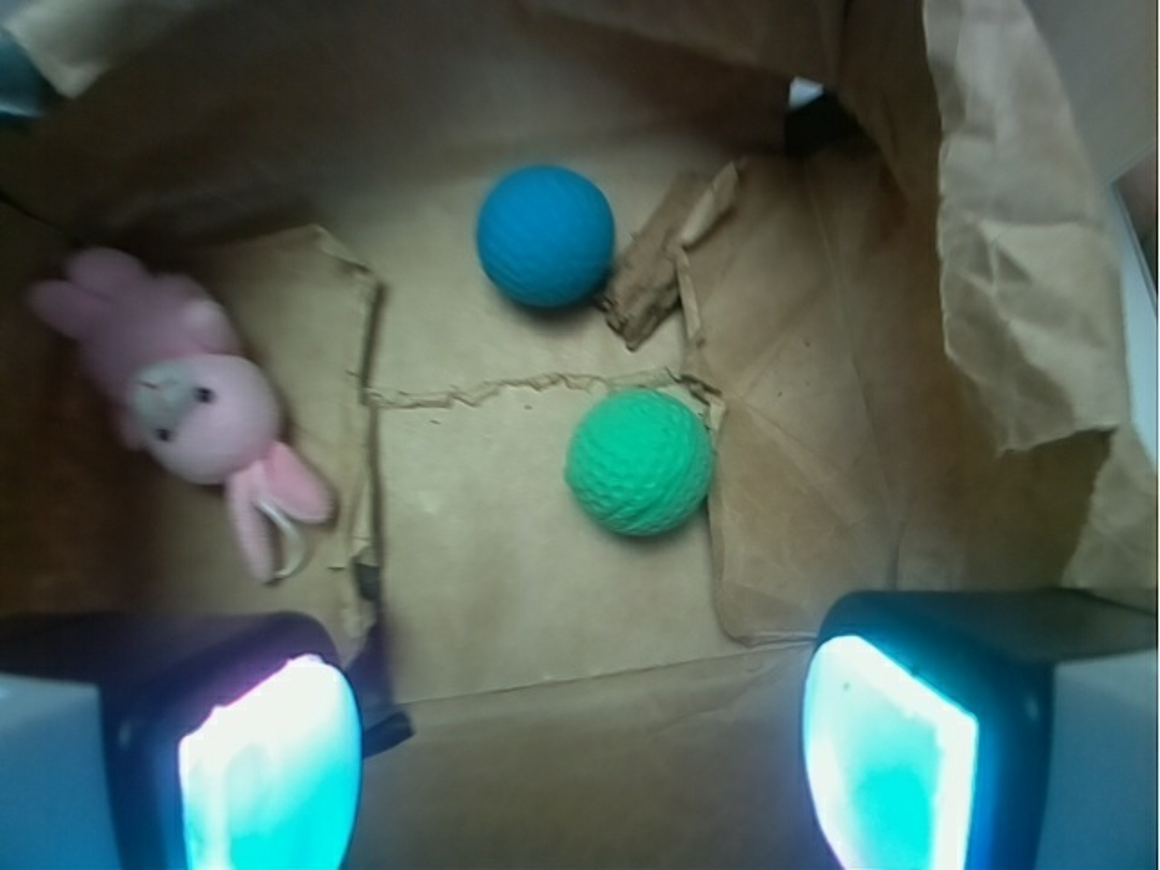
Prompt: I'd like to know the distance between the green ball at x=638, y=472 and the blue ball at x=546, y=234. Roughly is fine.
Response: About 0.07 m.

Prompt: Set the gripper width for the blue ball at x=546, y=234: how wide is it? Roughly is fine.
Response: It's about 0.04 m across.

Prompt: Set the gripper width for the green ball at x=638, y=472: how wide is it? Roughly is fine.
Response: Roughly 0.04 m.

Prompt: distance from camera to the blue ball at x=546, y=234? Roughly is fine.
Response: Close to 0.16 m.

